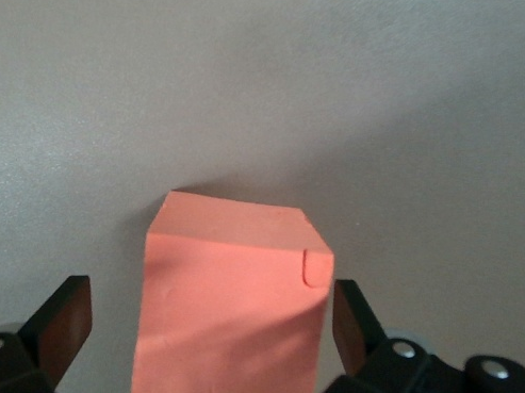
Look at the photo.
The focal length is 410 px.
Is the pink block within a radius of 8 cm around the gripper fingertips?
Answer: Yes.
